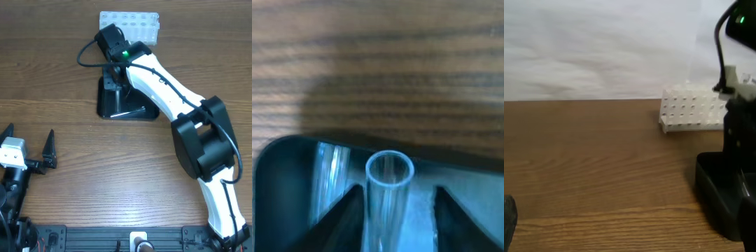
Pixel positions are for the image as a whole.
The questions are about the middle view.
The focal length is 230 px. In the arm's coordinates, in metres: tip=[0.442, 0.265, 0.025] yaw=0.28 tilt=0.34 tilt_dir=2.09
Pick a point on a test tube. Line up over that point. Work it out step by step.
Test tube: at (389, 174)
Where the gripper would land: (404, 170)
Error right in the picture ≈ -0.008 m
Error up in the picture ≈ -0.003 m
Picture right, in the arm's axes = (cos(yaw), sin(yaw)) = (cos(0.28), sin(0.28)) = (0.961, 0.276)
Picture up, in the arm's axes = (-sin(yaw), cos(yaw)) = (-0.276, 0.961)
Move = error right × picture right + error up × picture up = -0.008 × (0.961, 0.276) + (-0.003) × (-0.276, 0.961) = (-0.007, -0.005) m
Target = tip + move = (0.442, 0.265) + (-0.007, -0.005) = (0.435, 0.260) m
Length of the move = √((-0.007)² + (-0.005)²) = 0.009 m
Lined up before moving (within 0.02 m)? 0.009 < 0.02, so yes
